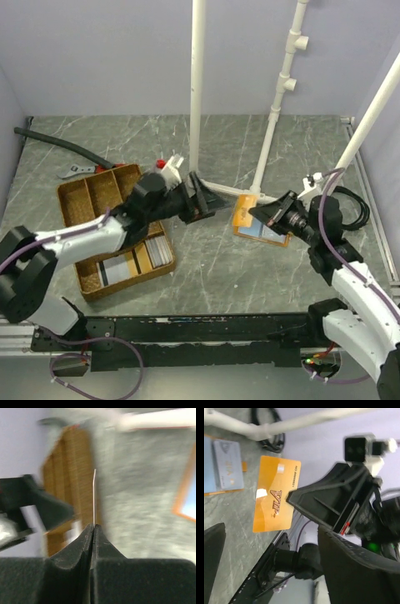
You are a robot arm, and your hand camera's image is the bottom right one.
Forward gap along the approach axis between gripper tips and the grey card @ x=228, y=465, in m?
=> Around 0.194 m to go.
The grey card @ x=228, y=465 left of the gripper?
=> Yes
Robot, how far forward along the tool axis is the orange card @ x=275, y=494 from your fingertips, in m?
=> 0.061 m along the approach axis.
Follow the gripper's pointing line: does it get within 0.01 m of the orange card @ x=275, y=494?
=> No
